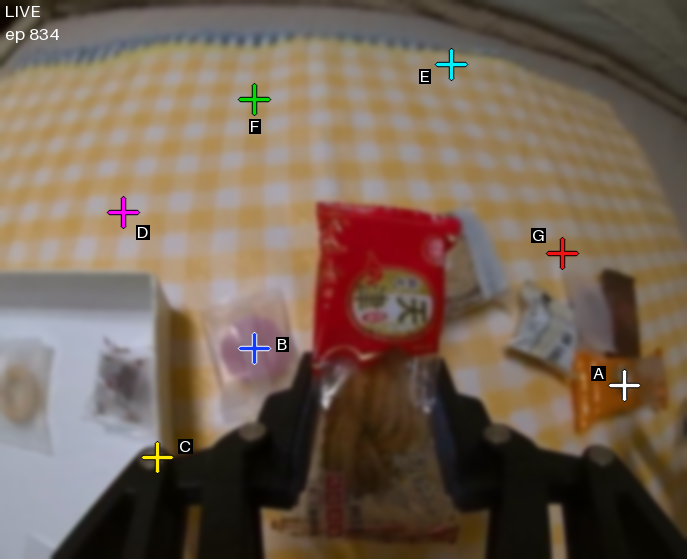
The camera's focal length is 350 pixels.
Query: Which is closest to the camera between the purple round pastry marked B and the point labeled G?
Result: the purple round pastry marked B
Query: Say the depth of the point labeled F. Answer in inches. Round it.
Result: 10 in
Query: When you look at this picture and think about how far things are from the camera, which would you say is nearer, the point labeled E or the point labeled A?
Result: the point labeled A
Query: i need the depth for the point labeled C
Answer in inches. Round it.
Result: 3 in
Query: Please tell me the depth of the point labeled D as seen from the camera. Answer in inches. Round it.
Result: 8 in
